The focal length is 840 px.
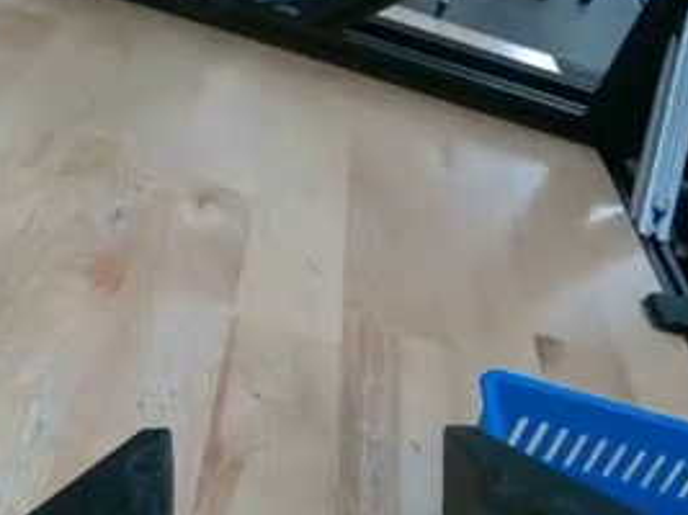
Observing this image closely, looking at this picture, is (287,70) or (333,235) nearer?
(333,235)

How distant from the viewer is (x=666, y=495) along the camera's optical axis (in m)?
0.290

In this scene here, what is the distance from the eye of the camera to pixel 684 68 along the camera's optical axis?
560 mm

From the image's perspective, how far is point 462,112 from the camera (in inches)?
23.22

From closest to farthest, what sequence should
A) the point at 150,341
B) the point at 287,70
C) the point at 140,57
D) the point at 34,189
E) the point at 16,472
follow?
1. the point at 16,472
2. the point at 150,341
3. the point at 34,189
4. the point at 140,57
5. the point at 287,70

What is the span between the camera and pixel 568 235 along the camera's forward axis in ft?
1.615

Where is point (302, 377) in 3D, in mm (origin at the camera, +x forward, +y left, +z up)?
(320, 17, -46)

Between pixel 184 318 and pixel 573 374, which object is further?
pixel 573 374

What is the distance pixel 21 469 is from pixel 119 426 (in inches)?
1.48

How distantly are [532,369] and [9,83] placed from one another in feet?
0.962

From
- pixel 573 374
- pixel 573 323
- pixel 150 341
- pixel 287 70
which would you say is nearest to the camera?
pixel 150 341

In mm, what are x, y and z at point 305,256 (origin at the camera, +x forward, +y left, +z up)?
(386, 19, 0)

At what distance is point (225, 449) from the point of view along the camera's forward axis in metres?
0.277

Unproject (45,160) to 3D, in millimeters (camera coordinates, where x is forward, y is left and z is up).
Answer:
(375, 139, 45)

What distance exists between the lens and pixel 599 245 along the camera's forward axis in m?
0.497

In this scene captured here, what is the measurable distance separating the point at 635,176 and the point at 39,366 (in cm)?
43.0

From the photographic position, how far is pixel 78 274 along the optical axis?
1.054ft

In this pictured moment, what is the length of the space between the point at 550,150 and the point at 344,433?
0.340 meters

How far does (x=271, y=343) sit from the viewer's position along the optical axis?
32.9cm

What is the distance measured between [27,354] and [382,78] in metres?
0.370

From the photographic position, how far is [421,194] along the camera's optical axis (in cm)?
47.4

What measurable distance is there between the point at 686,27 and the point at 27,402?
475 mm

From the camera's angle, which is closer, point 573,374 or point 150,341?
point 150,341
